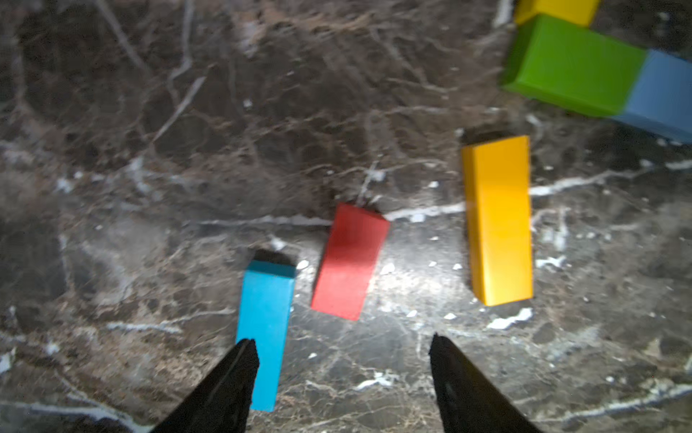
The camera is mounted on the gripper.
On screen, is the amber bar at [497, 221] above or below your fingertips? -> above
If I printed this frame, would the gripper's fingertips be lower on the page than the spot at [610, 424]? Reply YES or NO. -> NO
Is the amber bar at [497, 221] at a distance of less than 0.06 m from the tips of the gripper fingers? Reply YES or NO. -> NO
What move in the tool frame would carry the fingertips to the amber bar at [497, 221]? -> right: 0.088 m, then up: 0.022 m, then forward: 0.056 m
